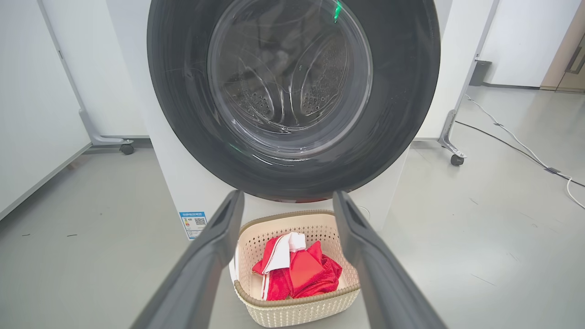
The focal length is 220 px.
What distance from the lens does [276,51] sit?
1.398 ft

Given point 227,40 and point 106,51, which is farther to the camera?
point 106,51

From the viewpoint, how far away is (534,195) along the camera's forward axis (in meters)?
0.887

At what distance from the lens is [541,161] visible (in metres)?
1.126

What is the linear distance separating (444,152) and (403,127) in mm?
1057

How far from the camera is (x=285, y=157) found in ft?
1.586

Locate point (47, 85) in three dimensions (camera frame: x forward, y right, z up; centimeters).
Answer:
(79.6, -94.8, 36.2)

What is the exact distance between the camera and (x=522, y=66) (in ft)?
8.282

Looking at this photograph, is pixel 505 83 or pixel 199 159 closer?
pixel 199 159

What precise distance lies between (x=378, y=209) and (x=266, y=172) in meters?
0.342

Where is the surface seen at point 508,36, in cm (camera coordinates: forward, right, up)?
(234.7, 246.3, 163.0)

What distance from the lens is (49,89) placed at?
2.648ft

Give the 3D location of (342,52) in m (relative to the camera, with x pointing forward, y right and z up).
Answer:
(0.411, 0.094, 0.237)

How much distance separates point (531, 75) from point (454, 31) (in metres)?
2.937

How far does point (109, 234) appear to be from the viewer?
691mm

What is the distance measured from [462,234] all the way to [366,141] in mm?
554

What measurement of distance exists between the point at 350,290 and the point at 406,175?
0.753 meters

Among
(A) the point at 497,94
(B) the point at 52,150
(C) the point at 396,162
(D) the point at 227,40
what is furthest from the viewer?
(A) the point at 497,94

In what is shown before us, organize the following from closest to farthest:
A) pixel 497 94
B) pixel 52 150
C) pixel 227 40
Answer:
pixel 227 40 → pixel 52 150 → pixel 497 94

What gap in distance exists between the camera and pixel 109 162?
108.0 centimetres

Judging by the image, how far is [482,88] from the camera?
2.627 m

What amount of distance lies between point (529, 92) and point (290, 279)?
150.60 inches

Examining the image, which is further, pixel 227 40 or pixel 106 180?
pixel 106 180
